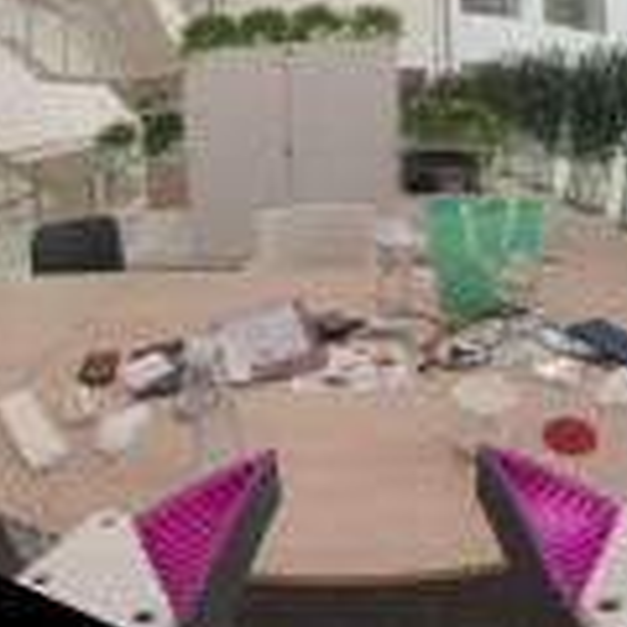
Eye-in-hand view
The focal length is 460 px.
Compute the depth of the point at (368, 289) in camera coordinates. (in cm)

roughly 119.7 cm

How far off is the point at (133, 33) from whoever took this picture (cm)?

roughly 560.3 cm

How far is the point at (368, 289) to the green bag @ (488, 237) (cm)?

roughly 36.4 cm

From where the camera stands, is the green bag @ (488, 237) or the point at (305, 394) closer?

the point at (305, 394)

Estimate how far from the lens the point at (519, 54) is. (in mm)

roughly 3913 mm

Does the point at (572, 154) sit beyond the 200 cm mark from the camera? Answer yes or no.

yes

